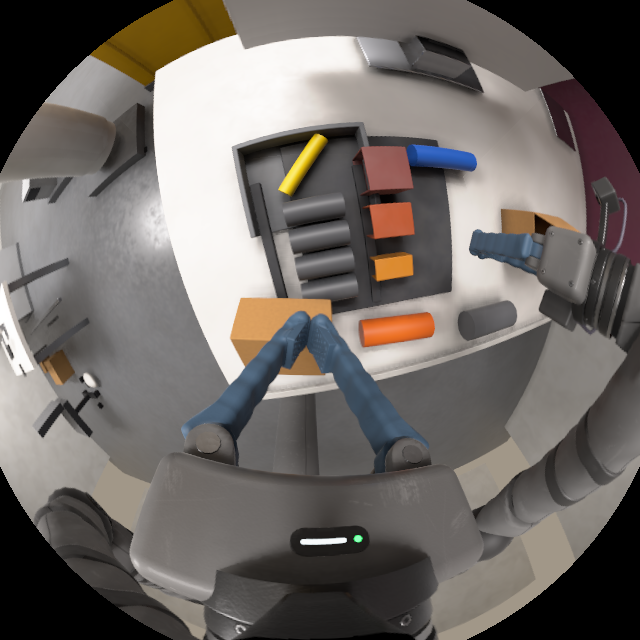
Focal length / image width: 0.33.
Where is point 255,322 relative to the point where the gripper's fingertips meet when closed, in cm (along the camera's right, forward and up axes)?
(-7.3, 8.7, 0.4)

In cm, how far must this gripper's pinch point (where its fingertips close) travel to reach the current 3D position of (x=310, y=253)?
16.8

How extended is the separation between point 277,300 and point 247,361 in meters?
0.101

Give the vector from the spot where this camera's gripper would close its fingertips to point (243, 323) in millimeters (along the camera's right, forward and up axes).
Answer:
(-89, 84, 3)

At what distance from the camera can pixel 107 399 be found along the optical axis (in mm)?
1524

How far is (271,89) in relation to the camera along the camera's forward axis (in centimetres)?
18.6

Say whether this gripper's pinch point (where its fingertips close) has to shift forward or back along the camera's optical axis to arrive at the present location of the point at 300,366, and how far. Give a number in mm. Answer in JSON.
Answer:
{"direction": "forward", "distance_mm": 134}

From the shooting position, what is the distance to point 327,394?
1.469 meters

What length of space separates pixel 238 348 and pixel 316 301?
124mm

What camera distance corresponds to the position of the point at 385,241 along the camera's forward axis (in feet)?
0.991

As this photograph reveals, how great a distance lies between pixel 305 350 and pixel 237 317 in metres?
0.100

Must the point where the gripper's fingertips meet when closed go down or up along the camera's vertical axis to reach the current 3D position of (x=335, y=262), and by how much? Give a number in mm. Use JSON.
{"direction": "up", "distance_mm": 85}

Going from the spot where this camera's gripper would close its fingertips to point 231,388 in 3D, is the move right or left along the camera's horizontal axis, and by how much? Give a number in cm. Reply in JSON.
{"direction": "left", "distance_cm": 3.0}

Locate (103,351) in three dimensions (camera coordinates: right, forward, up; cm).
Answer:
(-204.1, 123.3, -29.7)

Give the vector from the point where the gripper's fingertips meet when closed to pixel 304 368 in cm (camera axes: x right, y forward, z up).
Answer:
(-1.4, 14.0, -6.6)

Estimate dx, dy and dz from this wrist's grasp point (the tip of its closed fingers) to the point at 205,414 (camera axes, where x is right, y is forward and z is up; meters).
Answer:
(-0.036, -0.107, -0.030)

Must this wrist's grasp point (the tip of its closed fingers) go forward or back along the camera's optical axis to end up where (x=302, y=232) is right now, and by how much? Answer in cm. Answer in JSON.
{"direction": "forward", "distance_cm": 8.6}

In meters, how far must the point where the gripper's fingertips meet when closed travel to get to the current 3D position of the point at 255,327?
0.109

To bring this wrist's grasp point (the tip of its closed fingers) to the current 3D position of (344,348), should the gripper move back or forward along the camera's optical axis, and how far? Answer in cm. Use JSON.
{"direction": "back", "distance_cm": 3.8}

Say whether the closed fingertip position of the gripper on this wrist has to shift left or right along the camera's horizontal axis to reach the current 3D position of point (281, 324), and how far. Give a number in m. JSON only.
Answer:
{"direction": "left", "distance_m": 0.039}
